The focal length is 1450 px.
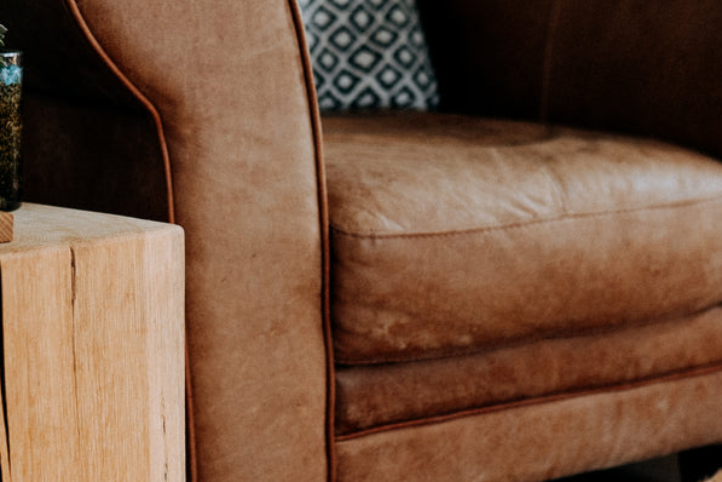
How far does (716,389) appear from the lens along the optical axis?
1636mm

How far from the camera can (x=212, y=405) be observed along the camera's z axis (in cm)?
125

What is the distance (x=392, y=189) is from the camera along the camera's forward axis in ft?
4.38

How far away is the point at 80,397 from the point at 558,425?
63 cm

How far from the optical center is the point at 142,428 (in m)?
1.07

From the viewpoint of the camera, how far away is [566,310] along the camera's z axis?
1.45 m

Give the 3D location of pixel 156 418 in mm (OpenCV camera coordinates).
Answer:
(-154, 134, 1081)

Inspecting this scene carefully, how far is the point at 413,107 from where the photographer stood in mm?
1931

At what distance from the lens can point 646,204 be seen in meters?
1.50

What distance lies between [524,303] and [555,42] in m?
0.55

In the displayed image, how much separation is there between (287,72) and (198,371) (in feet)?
0.89

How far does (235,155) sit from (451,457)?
39cm

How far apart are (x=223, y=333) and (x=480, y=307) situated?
0.26 m

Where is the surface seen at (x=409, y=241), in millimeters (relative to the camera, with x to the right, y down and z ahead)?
(43, 1, 1322)

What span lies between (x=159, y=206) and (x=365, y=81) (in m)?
0.71

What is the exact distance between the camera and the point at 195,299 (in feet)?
4.03

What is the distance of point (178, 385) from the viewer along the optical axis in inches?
43.4

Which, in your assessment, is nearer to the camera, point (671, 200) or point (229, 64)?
point (229, 64)

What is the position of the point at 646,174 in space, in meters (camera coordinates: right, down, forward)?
(0.29, -0.07, 1.52)
